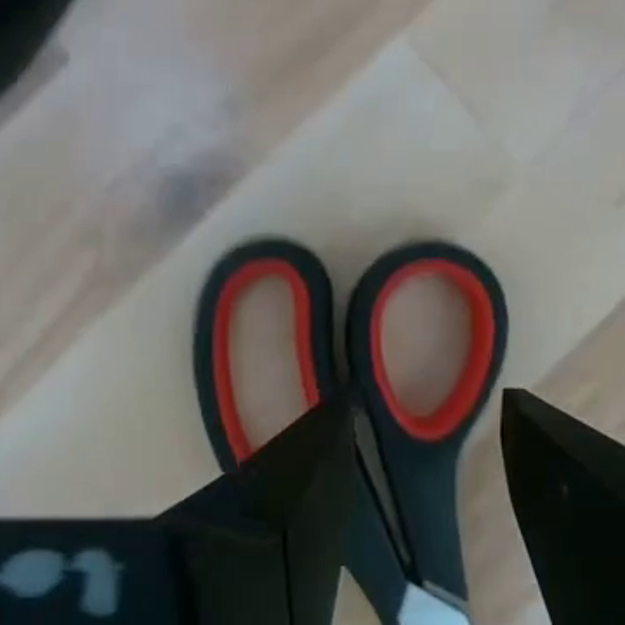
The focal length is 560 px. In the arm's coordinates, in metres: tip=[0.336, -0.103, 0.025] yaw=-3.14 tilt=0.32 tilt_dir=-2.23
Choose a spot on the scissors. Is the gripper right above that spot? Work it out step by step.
Scissors: at (403, 556)
Where the gripper would land: (399, 383)
Error right in the picture ~ 0.000 m
Error up in the picture ~ -0.043 m
Picture right, in the arm's axes = (cos(yaw), sin(yaw)) = (cos(-3.14), sin(-3.14)) = (-1.000, -0.002)
Picture up, in the arm's axes = (-sin(yaw), cos(yaw)) = (0.002, -1.000)
Move = error right * picture right + error up * picture up = 0.000 * (-1.000, -0.002) + (-0.043) * (0.002, -1.000) = (0.000, 0.043) m
Goal = tip + move = (0.336, -0.103) + (0.000, 0.043) = (0.336, -0.060) m
Length of the move = sqrt(0.000**2 + 0.043**2) = 0.043 m
Lined up (within 0.02 m)? 0.043 >= 0.02, so no
